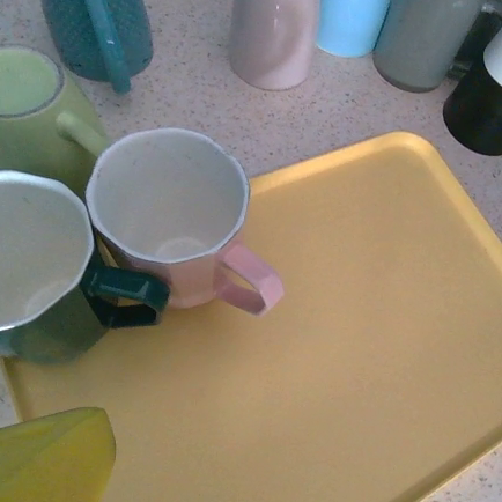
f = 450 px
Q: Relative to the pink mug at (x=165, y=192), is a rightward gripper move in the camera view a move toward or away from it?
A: away from
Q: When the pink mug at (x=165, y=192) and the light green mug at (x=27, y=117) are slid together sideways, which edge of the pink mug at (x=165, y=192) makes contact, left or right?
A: left
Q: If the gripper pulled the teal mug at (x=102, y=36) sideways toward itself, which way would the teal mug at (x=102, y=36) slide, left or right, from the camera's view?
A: right
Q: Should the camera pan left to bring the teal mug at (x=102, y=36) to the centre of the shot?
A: yes
